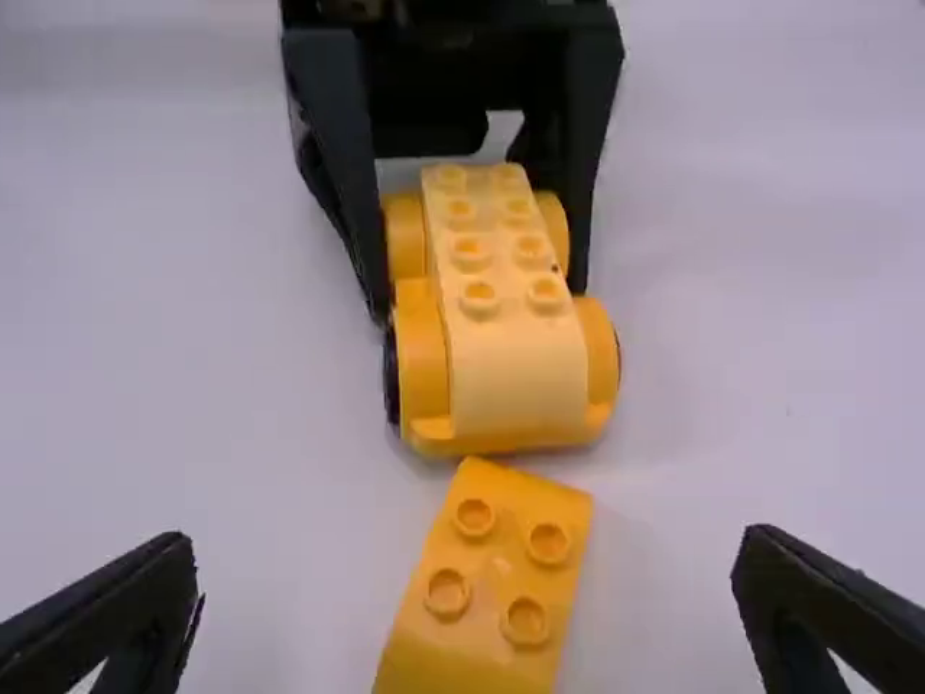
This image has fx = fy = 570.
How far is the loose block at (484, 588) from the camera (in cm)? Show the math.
Real size ≈ 3.3 cm
Edge pixels: (414, 573), (571, 608)
Apparent size = sqrt((571 - 414)^2 + (608 - 573)^2) = 161 px
Depth = focal length * real size / apparent size = 570 * 3.3 / 161 = 11.7 cm
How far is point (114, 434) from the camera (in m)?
0.162
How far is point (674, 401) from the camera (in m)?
0.171
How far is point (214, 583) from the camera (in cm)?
13.5
